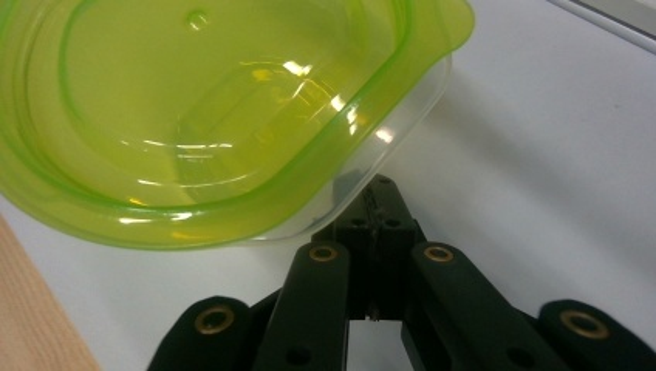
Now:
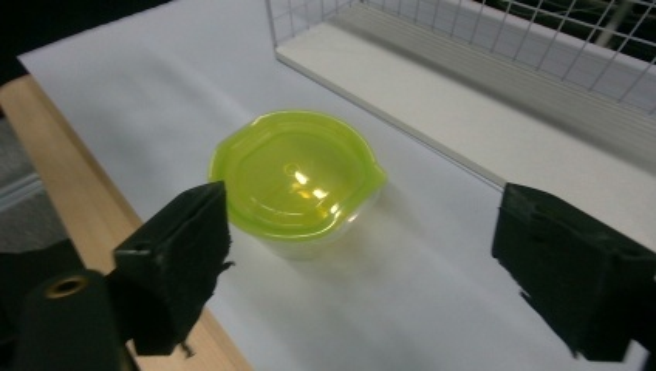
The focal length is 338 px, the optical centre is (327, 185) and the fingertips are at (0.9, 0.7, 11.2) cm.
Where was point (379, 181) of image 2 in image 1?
[446, 39]
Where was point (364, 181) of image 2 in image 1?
[398, 41]
